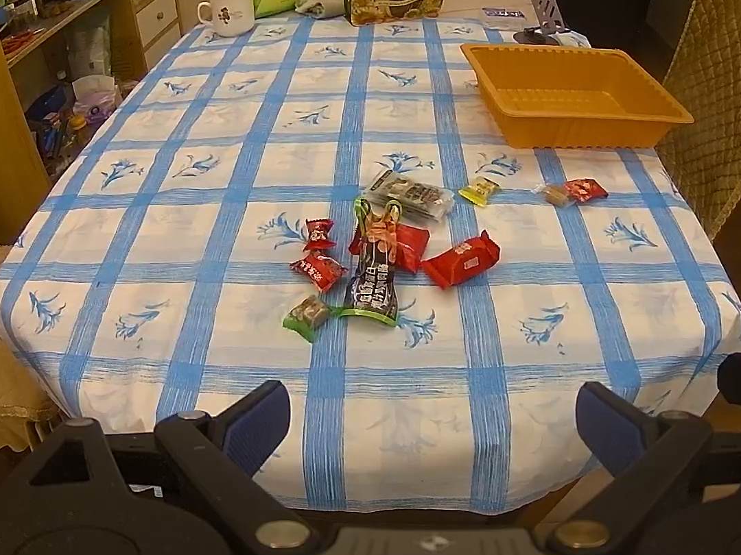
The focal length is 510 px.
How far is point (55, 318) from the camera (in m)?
0.39
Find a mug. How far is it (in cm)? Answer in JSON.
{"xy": [231, 17], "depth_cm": 83.4}
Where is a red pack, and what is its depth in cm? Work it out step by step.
Pixel: (475, 255)
Edges: (431, 278), (496, 244)
Size in the image = √((496 − 431)² + (278 − 244)²) = 73 px
Actual size ≈ 6.5 cm
Distance from the camera = focal length × actual size ÷ size in the image = 510 × 6.5 ÷ 73 = 45.4 cm
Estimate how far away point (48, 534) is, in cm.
4.8
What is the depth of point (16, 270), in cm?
43.1
